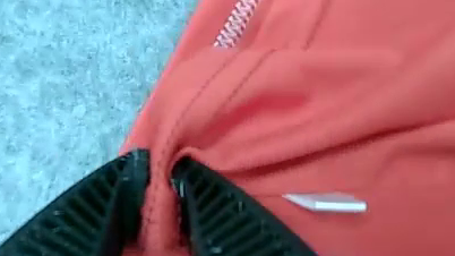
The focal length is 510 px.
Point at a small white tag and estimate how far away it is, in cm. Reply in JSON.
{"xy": [327, 205], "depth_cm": 14.3}
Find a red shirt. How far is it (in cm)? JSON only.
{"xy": [372, 43], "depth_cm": 14.8}
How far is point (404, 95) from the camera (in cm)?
14.2
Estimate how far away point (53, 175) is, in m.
0.167
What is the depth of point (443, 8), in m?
0.150
